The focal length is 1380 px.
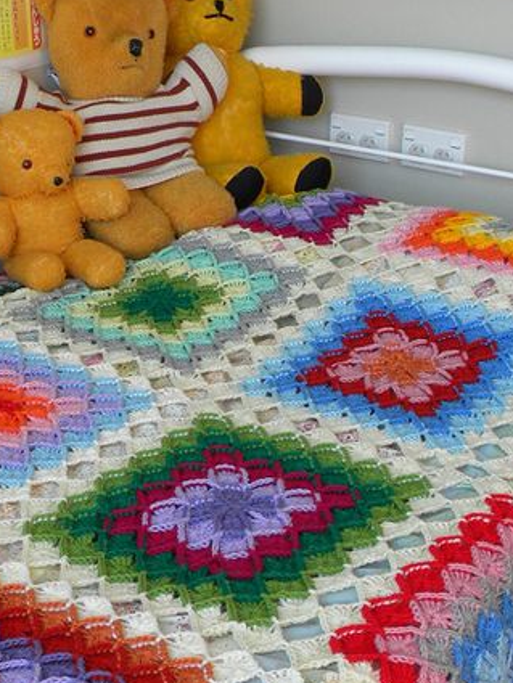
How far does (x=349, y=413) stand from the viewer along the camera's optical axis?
164 cm

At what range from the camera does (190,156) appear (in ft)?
7.28

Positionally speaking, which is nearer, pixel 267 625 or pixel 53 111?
pixel 267 625

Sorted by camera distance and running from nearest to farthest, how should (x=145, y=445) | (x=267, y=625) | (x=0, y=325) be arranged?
(x=267, y=625)
(x=145, y=445)
(x=0, y=325)

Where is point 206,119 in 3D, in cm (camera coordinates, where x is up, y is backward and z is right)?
(35, -225, -8)

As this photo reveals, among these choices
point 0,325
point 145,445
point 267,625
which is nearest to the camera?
point 267,625

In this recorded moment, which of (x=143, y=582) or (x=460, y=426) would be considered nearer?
(x=143, y=582)

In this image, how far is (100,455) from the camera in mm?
1526

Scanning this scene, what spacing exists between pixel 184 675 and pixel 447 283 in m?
0.92

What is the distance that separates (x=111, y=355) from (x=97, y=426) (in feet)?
0.63

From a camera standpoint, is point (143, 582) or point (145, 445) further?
point (145, 445)

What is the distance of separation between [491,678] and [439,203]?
1.19 metres

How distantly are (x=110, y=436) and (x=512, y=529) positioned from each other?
45 centimetres

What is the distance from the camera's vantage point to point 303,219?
6.96 feet

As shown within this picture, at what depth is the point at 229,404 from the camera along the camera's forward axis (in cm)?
166

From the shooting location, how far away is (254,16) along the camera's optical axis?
248 centimetres

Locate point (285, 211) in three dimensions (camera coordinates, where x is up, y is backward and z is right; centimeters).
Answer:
(20, -215, 4)

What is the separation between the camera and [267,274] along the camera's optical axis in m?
1.97

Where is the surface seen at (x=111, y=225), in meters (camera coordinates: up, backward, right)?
(0.17, -2.05, -0.21)

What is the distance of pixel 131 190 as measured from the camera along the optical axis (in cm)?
210

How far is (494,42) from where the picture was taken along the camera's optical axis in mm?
2249

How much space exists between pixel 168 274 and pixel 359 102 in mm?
593

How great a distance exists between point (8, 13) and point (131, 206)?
340 millimetres
